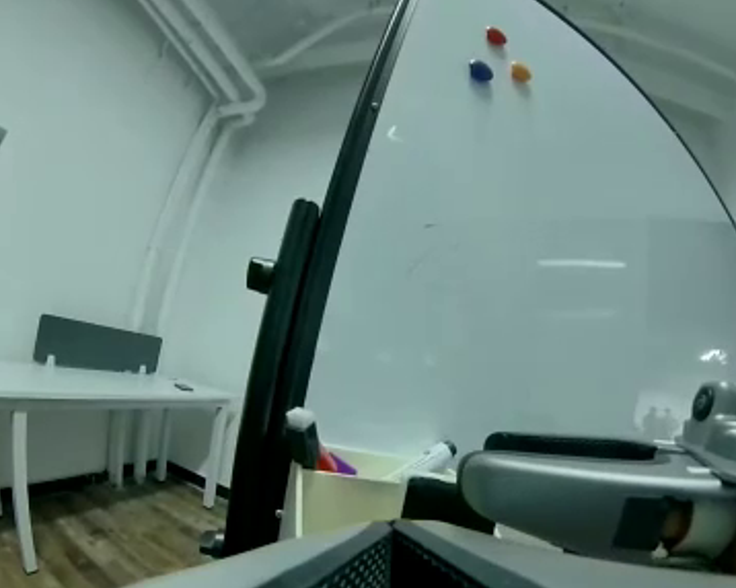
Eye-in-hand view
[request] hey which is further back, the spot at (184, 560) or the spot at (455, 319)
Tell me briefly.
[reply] My answer is the spot at (184, 560).
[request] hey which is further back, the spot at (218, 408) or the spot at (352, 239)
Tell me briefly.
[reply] My answer is the spot at (218, 408).
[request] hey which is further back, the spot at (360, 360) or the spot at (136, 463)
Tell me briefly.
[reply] My answer is the spot at (136, 463).
